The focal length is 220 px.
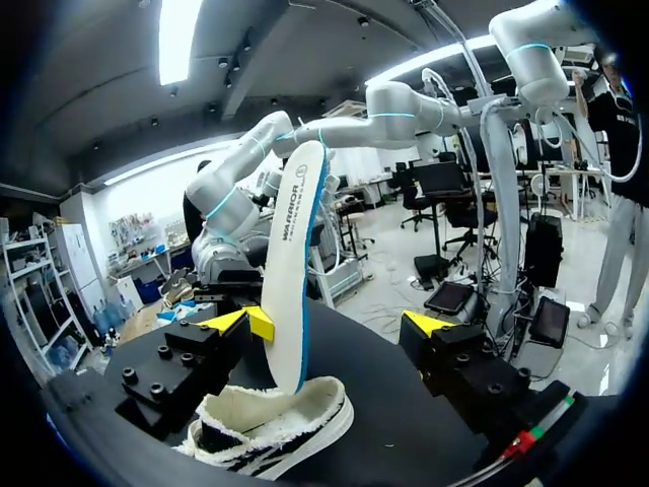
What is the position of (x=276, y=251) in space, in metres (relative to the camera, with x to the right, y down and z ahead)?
(-0.046, 0.011, 0.193)

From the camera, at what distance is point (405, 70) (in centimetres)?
240.7

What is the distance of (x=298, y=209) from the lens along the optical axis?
0.575 ft

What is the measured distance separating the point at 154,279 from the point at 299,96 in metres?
4.968

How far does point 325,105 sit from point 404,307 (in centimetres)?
512.3

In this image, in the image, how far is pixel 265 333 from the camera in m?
0.186

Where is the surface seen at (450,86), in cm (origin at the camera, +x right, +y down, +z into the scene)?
(264.4, -324.1, 313.8)

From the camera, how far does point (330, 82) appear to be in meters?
3.687

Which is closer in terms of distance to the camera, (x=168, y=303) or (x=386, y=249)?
(x=168, y=303)

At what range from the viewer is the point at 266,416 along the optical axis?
0.189 m

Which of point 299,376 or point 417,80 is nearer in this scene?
point 299,376

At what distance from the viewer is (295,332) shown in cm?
15.6

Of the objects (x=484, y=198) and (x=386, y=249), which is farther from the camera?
(x=386, y=249)

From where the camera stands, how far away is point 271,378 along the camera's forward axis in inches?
11.12

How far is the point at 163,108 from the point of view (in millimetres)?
2502

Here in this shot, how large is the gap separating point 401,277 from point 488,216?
3.585 ft

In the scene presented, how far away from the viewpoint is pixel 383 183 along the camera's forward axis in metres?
6.133

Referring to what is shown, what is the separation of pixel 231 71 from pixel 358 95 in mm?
2884

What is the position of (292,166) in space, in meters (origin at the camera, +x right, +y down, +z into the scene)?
(-0.033, -0.069, 0.197)

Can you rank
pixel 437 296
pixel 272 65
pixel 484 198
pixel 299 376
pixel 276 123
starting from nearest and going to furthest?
1. pixel 299 376
2. pixel 276 123
3. pixel 437 296
4. pixel 484 198
5. pixel 272 65

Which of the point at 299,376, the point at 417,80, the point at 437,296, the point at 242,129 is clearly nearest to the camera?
the point at 299,376

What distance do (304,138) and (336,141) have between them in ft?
0.283

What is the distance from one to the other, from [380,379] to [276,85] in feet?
15.052
